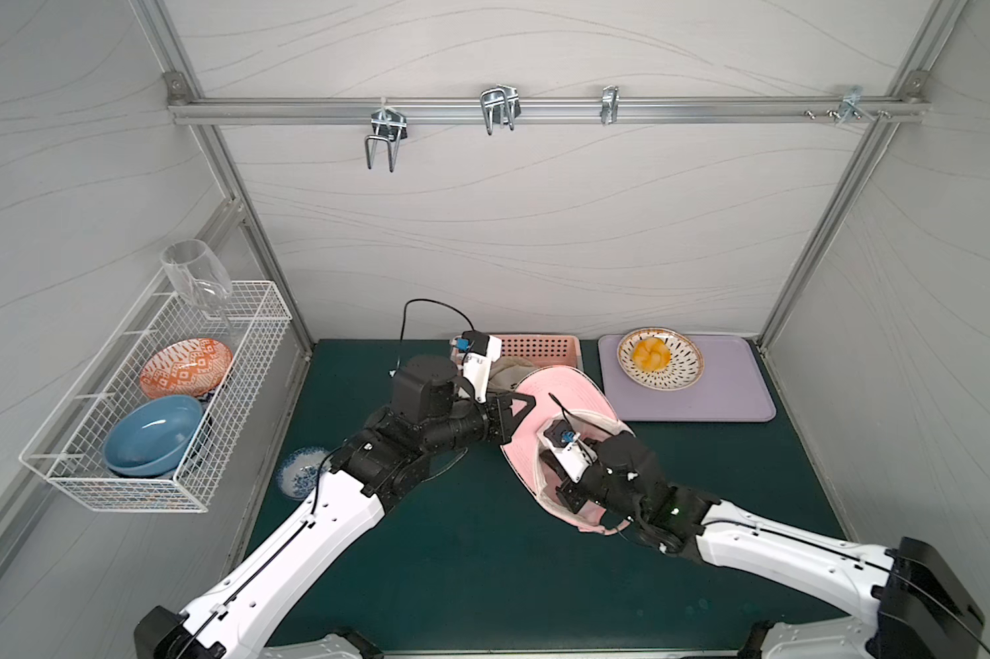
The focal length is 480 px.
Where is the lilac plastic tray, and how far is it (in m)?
(732, 385), 1.135 m
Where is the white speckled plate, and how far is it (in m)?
(684, 369), 1.164 m
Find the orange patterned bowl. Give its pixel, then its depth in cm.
(205, 361), 73.2 cm
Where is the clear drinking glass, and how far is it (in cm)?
(212, 287), 69.8 cm
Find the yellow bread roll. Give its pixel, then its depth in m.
(651, 353), 1.167 m
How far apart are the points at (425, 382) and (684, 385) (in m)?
0.765
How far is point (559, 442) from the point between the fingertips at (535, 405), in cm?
7.1
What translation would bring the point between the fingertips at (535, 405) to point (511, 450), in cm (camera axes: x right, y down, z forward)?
-3.5, 6.2, -2.6
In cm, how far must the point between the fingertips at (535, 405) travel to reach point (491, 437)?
10.1
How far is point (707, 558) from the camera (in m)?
0.560
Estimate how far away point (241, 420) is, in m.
0.676
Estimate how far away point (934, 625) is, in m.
0.422
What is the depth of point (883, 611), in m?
0.420
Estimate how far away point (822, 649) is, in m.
0.553
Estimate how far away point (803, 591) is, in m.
0.509
